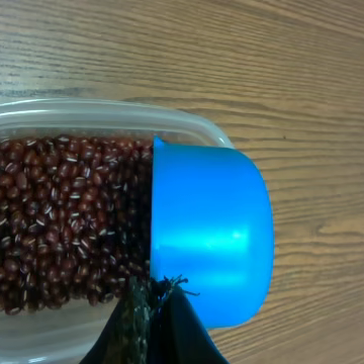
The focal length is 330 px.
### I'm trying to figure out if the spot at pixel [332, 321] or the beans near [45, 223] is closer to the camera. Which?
The beans near [45, 223].

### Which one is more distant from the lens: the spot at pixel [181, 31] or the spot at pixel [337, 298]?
The spot at pixel [337, 298].

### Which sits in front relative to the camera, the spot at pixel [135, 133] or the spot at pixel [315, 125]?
The spot at pixel [135, 133].

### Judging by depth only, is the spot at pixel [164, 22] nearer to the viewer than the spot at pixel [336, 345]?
Yes.

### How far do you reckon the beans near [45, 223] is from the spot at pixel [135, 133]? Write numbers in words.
Seven centimetres.

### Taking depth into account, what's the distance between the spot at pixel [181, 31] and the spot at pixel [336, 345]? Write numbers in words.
Thirty-six centimetres.

